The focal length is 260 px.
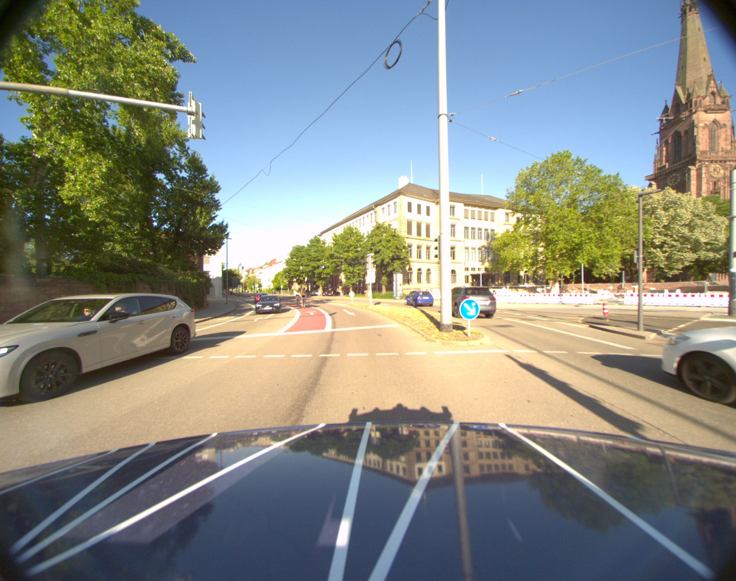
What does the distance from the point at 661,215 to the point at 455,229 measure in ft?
91.6

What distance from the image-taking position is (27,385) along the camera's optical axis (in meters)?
3.82

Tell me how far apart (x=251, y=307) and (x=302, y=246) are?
51.6 metres

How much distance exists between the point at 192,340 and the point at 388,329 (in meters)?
6.66

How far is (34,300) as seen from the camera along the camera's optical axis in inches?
410

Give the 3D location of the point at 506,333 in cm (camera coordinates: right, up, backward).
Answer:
(483, -142, -914)

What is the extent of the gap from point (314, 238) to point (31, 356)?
65.7m

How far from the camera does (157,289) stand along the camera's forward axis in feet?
53.8

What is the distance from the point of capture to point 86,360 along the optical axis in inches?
182

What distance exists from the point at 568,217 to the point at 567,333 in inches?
1231

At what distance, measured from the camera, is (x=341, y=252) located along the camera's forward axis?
49480 millimetres

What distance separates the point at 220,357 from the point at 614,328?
14386 millimetres

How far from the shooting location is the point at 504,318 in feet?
47.1

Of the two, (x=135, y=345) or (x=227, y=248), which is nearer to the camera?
(x=135, y=345)

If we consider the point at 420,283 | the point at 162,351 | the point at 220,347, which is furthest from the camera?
the point at 420,283

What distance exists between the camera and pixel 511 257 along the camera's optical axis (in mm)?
37694

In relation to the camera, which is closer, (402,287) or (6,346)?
(6,346)

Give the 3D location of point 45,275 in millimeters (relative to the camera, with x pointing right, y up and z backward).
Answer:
(-14514, 791, -11558)

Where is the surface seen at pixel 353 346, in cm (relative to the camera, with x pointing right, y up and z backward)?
(-47, -160, -780)

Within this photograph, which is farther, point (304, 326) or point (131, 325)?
point (304, 326)

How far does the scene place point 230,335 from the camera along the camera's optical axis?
10.6 meters

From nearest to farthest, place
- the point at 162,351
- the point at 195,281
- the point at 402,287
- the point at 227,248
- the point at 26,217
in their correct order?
the point at 162,351
the point at 26,217
the point at 195,281
the point at 227,248
the point at 402,287

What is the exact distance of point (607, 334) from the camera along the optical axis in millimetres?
9258
